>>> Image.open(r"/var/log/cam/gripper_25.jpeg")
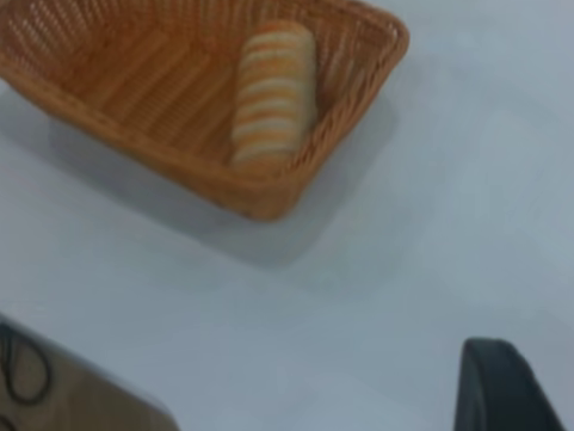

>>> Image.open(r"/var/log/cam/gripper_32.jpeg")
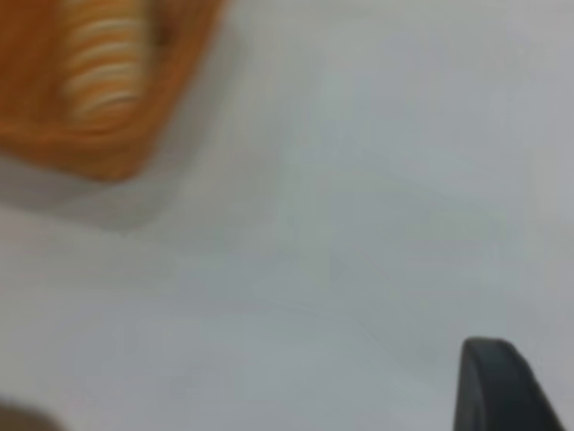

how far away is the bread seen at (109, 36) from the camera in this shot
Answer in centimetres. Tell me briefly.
I'd estimate 48.2 centimeters.
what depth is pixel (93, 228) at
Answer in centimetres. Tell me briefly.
The camera is 47.7 centimeters from pixel (93, 228).
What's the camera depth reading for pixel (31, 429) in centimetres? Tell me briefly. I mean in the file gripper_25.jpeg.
Close to 130.3 centimeters.
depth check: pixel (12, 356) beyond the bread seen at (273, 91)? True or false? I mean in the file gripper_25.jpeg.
True
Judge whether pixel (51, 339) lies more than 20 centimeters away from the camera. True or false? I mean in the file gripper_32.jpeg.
True
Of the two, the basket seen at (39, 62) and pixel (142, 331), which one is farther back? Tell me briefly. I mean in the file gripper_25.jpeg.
Looks like the basket seen at (39, 62).
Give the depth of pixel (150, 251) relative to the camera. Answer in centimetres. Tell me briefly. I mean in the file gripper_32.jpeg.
It's 47.1 centimeters away.
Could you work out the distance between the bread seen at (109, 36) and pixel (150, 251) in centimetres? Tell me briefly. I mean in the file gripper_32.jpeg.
roughly 14.6 centimeters
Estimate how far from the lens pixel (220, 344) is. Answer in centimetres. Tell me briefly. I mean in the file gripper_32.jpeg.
I'd estimate 44.1 centimeters.
